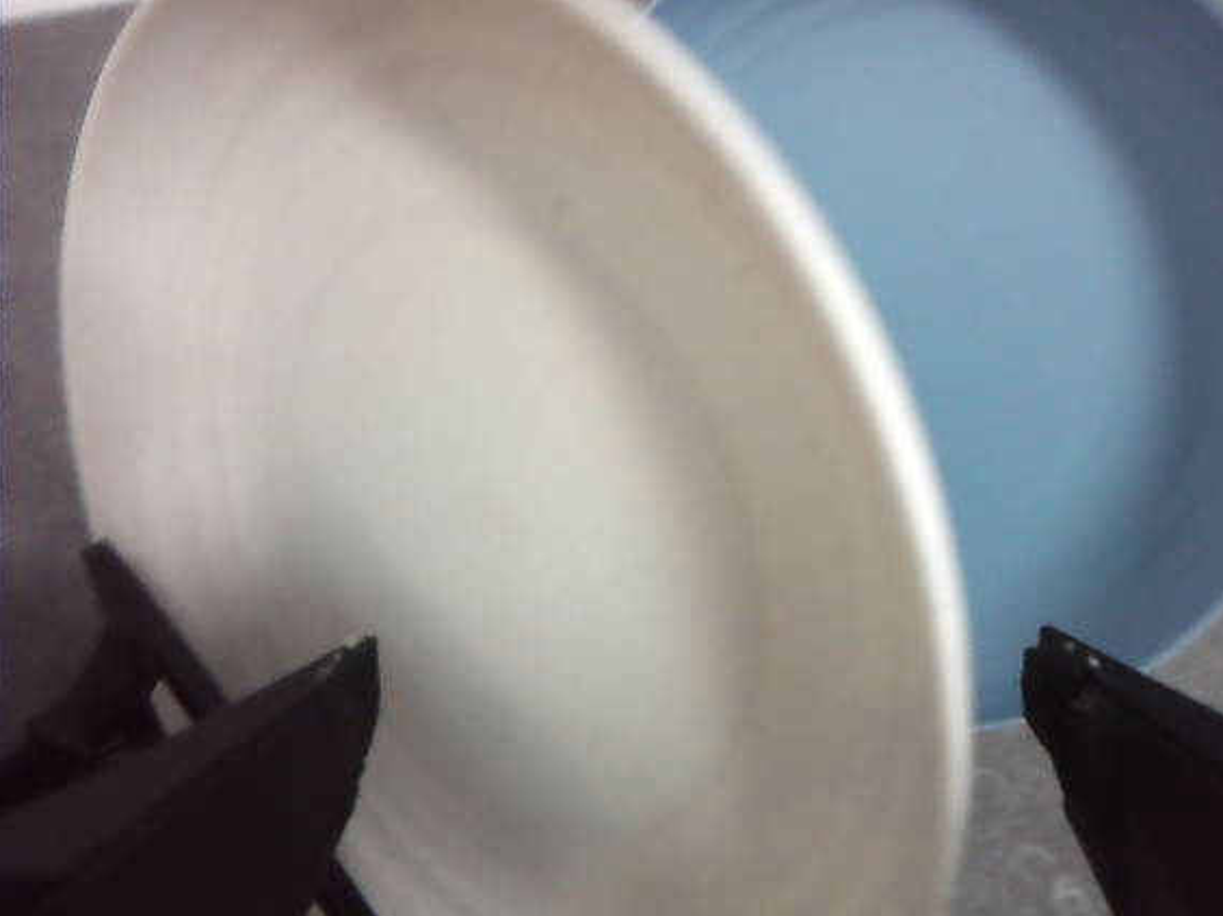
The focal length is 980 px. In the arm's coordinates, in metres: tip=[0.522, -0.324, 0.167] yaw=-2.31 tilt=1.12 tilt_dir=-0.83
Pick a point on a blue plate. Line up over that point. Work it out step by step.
Blue plate: at (1072, 185)
Where the gripper would land: (656, 799)
Gap right in the picture ≈ 0.082 m
Gap up in the picture ≈ 0.128 m
Picture right, in the arm's axes = (cos(yaw), sin(yaw)) = (cos(-2.31), sin(-2.31)) = (-0.674, -0.739)
Picture up, in the arm's axes = (-sin(yaw), cos(yaw)) = (0.739, -0.674)
Move = gap right * picture right + gap up * picture up = 0.082 * (-0.674, -0.739) + 0.128 * (0.739, -0.674) = (0.039, -0.147) m
New position = tip + move = (0.522, -0.324) + (0.039, -0.147) = (0.561, -0.471) m
Distance to move = sqrt(0.039^2 + (-0.147)^2) = 0.152 m
Lined up before the move (within 0.02 m)? 0.152 >= 0.02, so no
